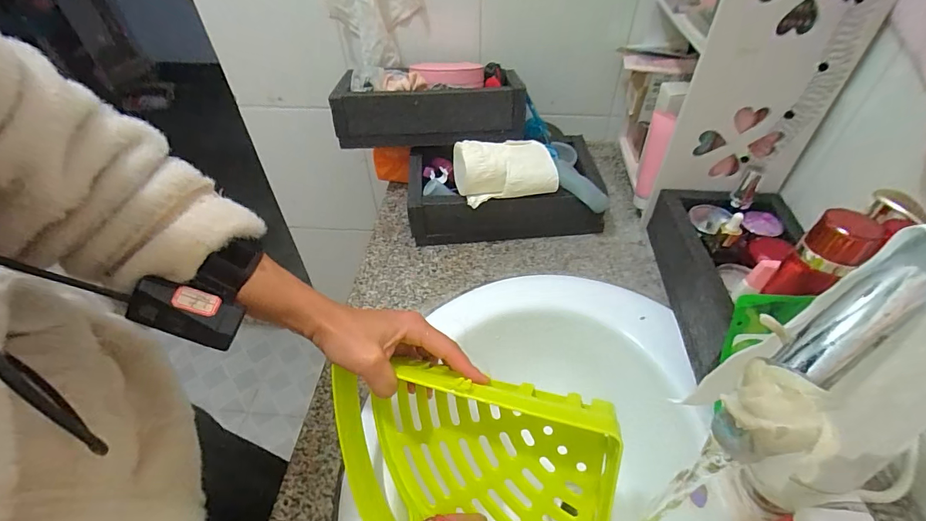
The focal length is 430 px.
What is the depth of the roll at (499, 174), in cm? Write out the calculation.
Endpoints: (453, 175), (558, 175)
True span ≈ 14.8 cm
Span in the image = 558 - 453 = 105 px
Distance = focal length · true span / span in the image = 430 · 14.8 / 105 = 60.6 cm
